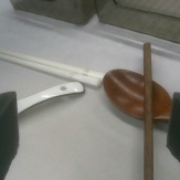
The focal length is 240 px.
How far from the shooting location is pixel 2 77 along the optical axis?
28.0 centimetres

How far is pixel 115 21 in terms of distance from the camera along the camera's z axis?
28.7cm

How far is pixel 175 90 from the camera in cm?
22.2

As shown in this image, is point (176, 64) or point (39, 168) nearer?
point (39, 168)

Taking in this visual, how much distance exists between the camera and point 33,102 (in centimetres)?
22.8

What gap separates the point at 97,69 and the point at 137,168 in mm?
114

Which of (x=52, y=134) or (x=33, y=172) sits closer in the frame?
(x=33, y=172)

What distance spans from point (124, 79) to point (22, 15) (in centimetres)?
22.3

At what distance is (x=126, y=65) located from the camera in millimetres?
252

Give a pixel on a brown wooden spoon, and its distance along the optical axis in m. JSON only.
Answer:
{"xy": [136, 94], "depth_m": 0.205}

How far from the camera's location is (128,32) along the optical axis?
0.286 meters

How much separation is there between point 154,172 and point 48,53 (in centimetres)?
18.2

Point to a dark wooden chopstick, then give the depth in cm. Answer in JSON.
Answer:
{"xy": [148, 135], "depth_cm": 18.2}

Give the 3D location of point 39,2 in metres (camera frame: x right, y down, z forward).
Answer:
(-0.071, -0.121, 0.329)

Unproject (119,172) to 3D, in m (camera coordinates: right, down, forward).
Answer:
(0.022, 0.062, 0.183)

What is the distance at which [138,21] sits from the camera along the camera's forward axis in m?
0.266

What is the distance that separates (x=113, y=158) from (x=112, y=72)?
7.7cm

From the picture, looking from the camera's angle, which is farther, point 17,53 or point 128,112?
point 17,53

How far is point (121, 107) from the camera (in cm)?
20.6
